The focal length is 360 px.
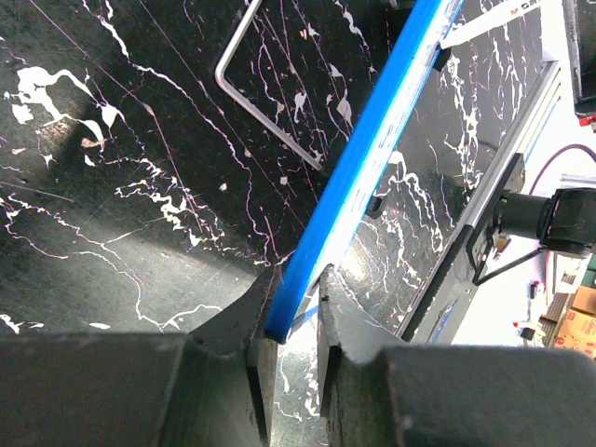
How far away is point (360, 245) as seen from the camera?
0.336 metres

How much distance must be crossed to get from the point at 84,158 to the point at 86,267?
0.054 meters

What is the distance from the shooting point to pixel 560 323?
11.425ft

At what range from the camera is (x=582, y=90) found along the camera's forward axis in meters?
0.197

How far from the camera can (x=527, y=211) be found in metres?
0.509

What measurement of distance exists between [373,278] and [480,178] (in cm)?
25.5

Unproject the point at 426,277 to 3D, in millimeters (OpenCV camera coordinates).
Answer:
(157, 62, 447)

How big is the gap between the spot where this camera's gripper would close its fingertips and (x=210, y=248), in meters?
0.094

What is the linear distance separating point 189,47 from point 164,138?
50mm

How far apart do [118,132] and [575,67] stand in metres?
0.239

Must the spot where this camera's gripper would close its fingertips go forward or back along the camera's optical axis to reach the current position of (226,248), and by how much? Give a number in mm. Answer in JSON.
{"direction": "forward", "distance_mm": 85}

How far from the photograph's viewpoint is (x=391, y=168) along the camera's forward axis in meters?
0.344

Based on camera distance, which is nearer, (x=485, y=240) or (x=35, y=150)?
(x=35, y=150)

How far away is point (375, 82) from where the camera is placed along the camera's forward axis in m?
0.301

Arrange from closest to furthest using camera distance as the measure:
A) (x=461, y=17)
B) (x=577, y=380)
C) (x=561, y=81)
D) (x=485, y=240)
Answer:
(x=577, y=380), (x=461, y=17), (x=485, y=240), (x=561, y=81)

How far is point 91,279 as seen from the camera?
183 millimetres

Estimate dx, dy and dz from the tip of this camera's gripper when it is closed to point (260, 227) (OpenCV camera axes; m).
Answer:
(-0.025, -0.019, 0.101)

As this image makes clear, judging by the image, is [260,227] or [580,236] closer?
[260,227]

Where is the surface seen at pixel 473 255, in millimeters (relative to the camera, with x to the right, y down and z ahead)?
(246, 40, 509)

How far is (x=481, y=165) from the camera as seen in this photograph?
495 millimetres

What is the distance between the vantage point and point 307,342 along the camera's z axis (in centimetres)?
31.3

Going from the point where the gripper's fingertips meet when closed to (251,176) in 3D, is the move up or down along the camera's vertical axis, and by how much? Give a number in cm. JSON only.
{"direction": "up", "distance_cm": 5.2}

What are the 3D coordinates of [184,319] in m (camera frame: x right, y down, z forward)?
(-0.071, 0.058, 0.224)

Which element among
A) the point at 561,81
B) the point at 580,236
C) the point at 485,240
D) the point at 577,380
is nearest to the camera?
the point at 577,380

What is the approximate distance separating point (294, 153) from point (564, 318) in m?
4.249

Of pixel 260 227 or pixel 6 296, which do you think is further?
pixel 260 227

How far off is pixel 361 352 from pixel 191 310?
0.177 metres
